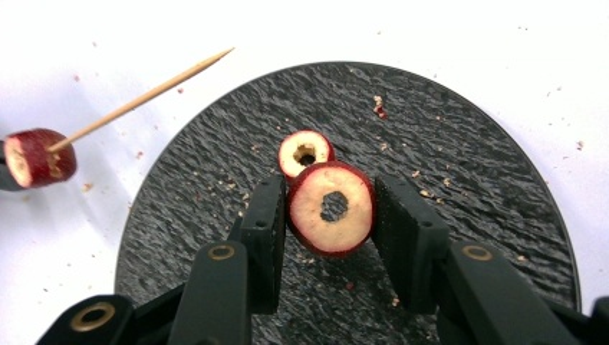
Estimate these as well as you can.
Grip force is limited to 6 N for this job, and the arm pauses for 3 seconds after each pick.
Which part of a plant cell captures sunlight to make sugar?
The chloroplast captures sunlight to make sugar.
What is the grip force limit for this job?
The grip force limit is 6 N.
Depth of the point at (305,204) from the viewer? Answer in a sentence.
It's roughly 3.9 inches from the lens.
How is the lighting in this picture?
Bright, with a washed-out white background
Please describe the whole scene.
A black gripper holds a red-skinned piece of fruit with a hole through its middle above a dark, textured round surface. A smaller piece with a hole lies just behind it, and crumbs are scattered around. At the left, another red piece has a pointed wooden stick poking out of it, against a white background.
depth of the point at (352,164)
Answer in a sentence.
Its depth is about 6.6 inches.
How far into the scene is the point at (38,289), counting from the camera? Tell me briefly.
7.6 inches, roughly.
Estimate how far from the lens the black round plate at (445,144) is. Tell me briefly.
Somewhere near 6.1 inches.
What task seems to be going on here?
Handling cored fruit pieces, perhaps for skewering
